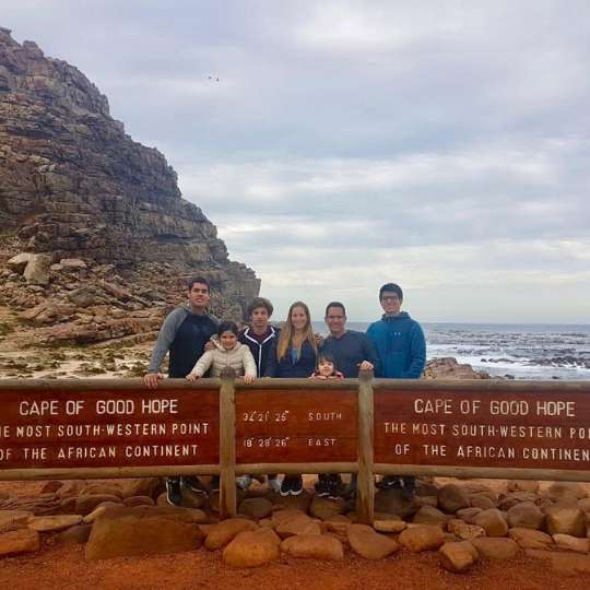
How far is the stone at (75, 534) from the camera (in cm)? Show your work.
Opposite edges: (57, 535), (89, 535)
Real size: about 32.4 cm
Apparent size = 89 - 57 = 32 px
Focal length: about 550 px
Depth = focal length * real size / apparent size = 550 * 32.4 / 32 = 556.9 cm
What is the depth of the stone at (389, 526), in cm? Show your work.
Opposite edges: (372, 526), (406, 526)
Real size: about 35.3 cm
Apparent size = 406 - 372 = 34 px
Depth = focal length * real size / apparent size = 550 * 35.3 / 34 = 571.0 cm
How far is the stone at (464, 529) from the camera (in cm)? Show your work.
Opposite edges: (447, 523), (483, 536)
Real size: about 39.5 cm
Apparent size = sqrt((483 - 447)^2 + (536 - 523)^2) = 38 px
Depth = focal length * real size / apparent size = 550 * 39.5 / 38 = 571.7 cm
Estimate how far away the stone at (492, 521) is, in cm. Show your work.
Opposite edges: (473, 522), (507, 522)
Real size: about 35.8 cm
Apparent size = 507 - 473 = 34 px
Depth = focal length * real size / apparent size = 550 * 35.8 / 34 = 579.1 cm
